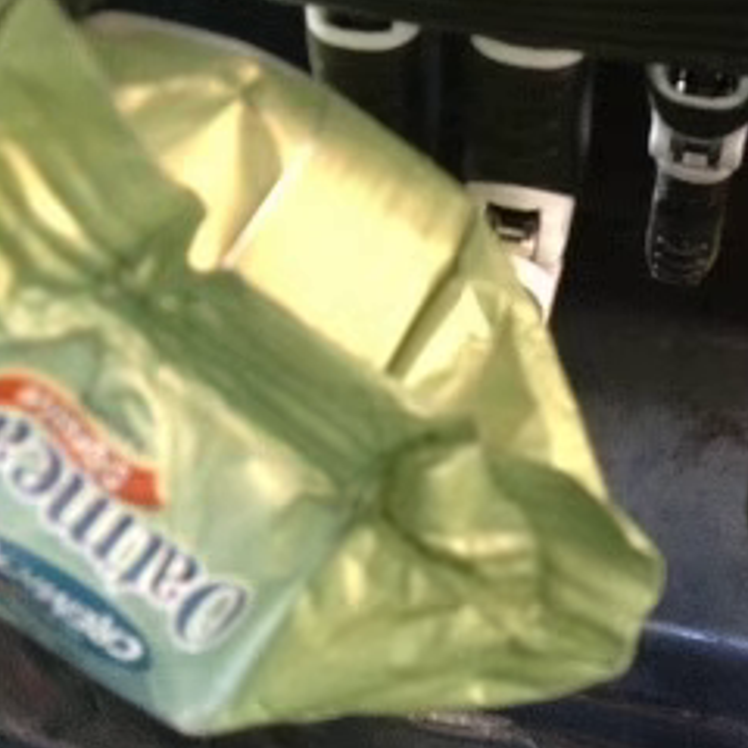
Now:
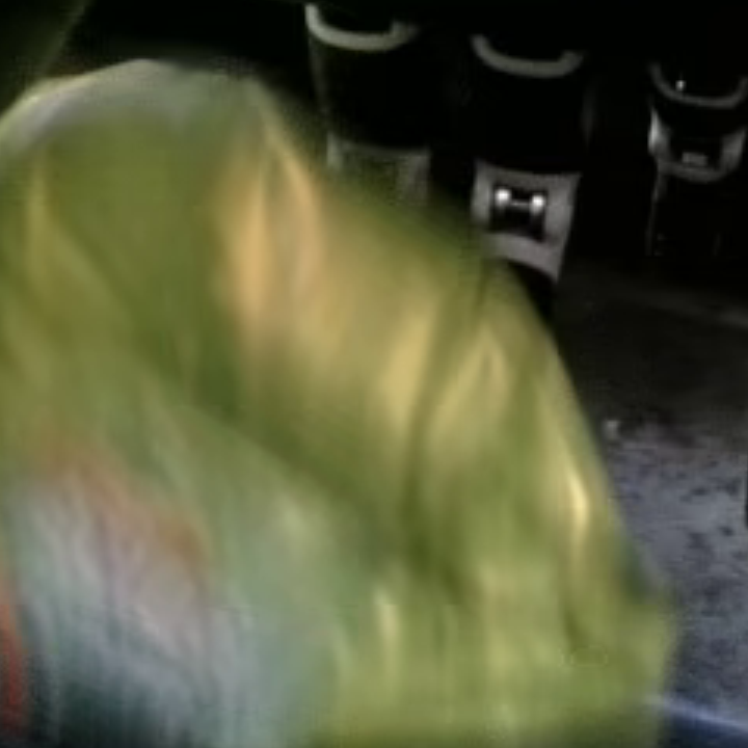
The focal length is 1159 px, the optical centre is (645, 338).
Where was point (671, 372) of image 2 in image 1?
[735, 396]
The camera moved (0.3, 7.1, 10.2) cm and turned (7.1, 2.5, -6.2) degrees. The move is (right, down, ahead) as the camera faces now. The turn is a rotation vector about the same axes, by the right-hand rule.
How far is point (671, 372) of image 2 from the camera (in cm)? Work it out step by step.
Same point in image 1: (735, 396)
Lens distortion: small
Corrected for the turn = (735, 396) rotated by (-7.1, -2.5, 6.2) degrees = (671, 548)
Disparity in y = 548 - 372 = 176 px
Pixels from centre = 548 - 338 = 210 px
Depth = (focal length * move down - pixels from centre * move ahead) / disparity = (1159 * 7.1 - 210 * 10.2) / 176 = (8228.9 - 2142) / 176 = 6086.9 / 176 = 34.6 cm
